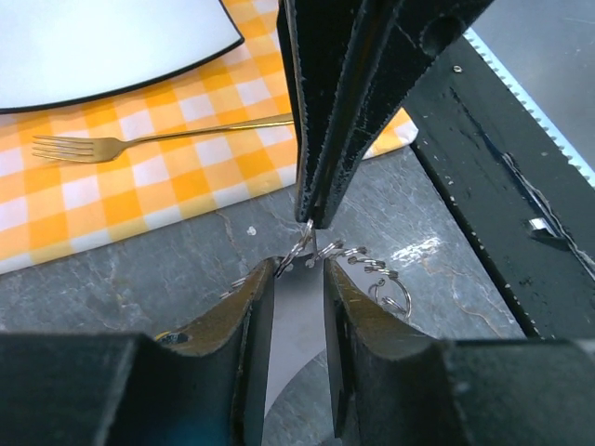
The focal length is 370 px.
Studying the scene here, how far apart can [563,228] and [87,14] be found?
458 mm

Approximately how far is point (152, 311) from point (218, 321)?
18.0 cm

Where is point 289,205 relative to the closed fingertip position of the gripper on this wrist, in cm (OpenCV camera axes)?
(-0.9, -3.3, 13.2)

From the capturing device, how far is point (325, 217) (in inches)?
5.30

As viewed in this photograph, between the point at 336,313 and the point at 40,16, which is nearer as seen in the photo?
the point at 336,313

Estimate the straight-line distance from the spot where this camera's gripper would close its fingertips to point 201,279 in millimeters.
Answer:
128

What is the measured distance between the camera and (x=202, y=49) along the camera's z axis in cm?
32.1

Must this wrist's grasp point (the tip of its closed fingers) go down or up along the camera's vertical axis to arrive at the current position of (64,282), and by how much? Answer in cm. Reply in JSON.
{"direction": "down", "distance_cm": 2.2}

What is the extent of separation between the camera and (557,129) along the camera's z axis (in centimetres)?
32.0

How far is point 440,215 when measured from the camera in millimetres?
282

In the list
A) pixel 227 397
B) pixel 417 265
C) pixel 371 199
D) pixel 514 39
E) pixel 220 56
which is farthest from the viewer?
pixel 514 39

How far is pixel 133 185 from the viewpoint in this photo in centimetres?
27.7

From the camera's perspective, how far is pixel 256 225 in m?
0.274

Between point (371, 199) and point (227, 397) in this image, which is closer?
point (227, 397)

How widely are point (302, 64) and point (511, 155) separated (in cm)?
27.4

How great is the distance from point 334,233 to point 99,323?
0.173 metres

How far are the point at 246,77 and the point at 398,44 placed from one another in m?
0.272

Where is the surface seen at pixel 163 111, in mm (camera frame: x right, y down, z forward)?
(-120, -97, 311)

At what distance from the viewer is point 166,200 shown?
271 millimetres

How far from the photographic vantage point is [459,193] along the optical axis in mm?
290

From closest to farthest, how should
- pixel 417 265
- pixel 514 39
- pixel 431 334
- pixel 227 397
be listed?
pixel 227 397
pixel 431 334
pixel 417 265
pixel 514 39

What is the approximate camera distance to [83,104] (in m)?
0.311

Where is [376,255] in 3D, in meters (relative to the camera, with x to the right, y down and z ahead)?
(0.053, 0.023, 0.266)

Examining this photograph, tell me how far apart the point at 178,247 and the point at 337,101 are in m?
0.201

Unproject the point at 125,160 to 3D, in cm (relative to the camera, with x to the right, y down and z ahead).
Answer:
(-14.1, -5.1, 28.9)

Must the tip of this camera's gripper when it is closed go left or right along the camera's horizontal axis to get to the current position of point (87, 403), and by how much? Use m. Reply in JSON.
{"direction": "left", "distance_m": 0.016}

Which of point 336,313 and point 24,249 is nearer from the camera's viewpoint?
point 336,313
